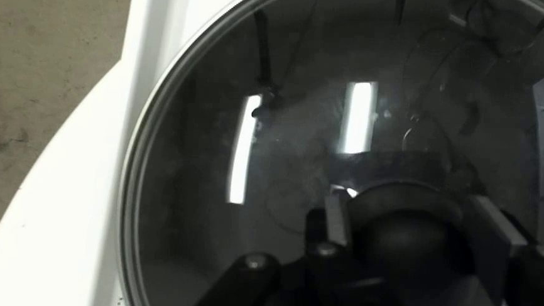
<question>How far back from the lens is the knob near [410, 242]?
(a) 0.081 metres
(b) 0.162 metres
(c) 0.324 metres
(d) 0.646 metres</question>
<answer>b</answer>
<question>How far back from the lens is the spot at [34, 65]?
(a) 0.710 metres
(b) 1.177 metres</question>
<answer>b</answer>
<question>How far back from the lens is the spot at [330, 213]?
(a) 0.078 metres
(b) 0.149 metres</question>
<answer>b</answer>
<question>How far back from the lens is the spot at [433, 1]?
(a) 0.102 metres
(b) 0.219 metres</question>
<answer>b</answer>
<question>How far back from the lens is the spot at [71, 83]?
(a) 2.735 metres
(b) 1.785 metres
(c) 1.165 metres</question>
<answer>c</answer>
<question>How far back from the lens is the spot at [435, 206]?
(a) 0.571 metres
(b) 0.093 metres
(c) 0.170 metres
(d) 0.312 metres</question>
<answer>c</answer>
